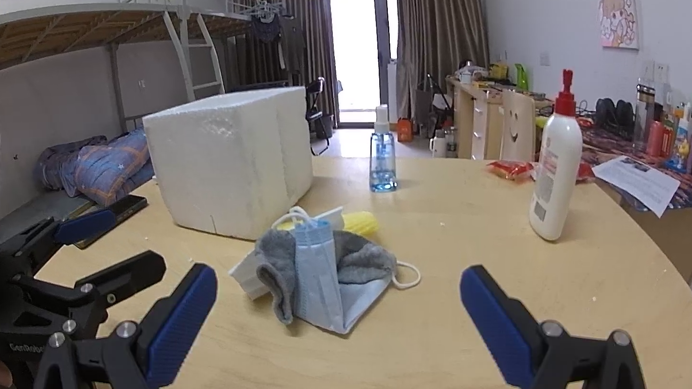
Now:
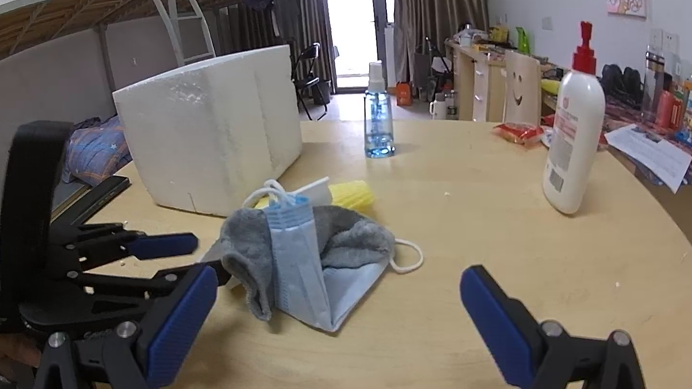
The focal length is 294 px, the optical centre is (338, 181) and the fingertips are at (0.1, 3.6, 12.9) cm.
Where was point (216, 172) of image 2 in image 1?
[241, 199]
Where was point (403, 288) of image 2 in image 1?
[403, 301]
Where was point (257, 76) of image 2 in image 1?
[279, 114]
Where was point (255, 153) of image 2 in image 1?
[274, 184]
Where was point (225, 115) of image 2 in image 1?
[252, 148]
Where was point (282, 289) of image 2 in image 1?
[302, 298]
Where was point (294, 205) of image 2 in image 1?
[317, 228]
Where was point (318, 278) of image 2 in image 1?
[335, 287]
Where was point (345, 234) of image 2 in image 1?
[355, 255]
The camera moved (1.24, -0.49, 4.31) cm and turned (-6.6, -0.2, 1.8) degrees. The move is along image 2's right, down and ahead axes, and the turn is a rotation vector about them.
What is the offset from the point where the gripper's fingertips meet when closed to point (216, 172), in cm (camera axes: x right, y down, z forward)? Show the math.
In image 1: (241, 199)
Lens distortion: too large to triangulate
Depth ≈ 27.5 cm
Right of the camera ≈ -12.1 cm
Down from the camera ≈ -0.9 cm
From the fingertips = (right, down, depth) - fingertips = (-12.1, -0.9, 27.5) - (0.1, 3.6, 12.9) = (-12.2, -4.5, 14.6) cm
Would closing now pinch that exact spot? no
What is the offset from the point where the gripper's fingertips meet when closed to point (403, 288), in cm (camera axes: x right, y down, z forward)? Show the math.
In image 1: (403, 301)
Lens distortion: too large to triangulate
Depth ≈ 20.6 cm
Right of the camera ≈ 4.9 cm
Down from the camera ≈ 8.0 cm
From the fingertips = (right, down, depth) - fingertips = (4.9, 8.0, 20.6) - (0.1, 3.6, 12.9) = (4.8, 4.4, 7.7) cm
Would closing now pinch that exact spot? no
